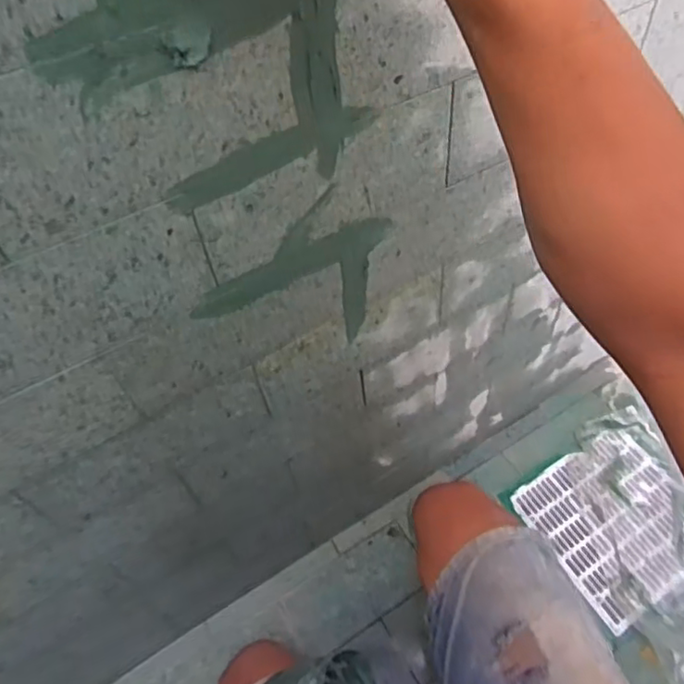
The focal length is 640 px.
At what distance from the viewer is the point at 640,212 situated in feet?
0.77

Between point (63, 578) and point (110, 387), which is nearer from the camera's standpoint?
point (110, 387)

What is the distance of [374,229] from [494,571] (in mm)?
391

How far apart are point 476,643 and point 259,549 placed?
31.6 cm

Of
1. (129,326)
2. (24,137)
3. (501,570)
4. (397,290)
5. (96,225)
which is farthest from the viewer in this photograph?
(501,570)

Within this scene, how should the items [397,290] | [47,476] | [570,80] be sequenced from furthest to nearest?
[397,290] > [47,476] > [570,80]

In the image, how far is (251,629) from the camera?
0.90 metres

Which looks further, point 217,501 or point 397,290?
point 217,501

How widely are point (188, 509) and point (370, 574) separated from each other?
35.4 cm

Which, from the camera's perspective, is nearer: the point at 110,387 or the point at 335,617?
the point at 110,387

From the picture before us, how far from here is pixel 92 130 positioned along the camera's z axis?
0.33 m

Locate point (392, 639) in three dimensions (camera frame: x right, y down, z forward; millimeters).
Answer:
(71, 400, 877)

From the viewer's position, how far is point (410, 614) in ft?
2.91

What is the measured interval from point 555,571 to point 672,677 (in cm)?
24.7

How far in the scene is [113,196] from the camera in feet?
1.20

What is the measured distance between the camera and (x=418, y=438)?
87.6 centimetres

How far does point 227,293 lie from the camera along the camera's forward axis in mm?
471

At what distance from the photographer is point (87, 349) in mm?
439

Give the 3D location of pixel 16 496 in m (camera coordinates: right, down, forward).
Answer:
(-0.249, 0.118, 0.517)

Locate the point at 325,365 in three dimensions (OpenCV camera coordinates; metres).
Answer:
(-0.015, 0.022, 0.613)

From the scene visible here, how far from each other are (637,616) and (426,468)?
0.35m

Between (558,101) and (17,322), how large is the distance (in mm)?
330

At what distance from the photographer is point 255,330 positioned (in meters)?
0.52
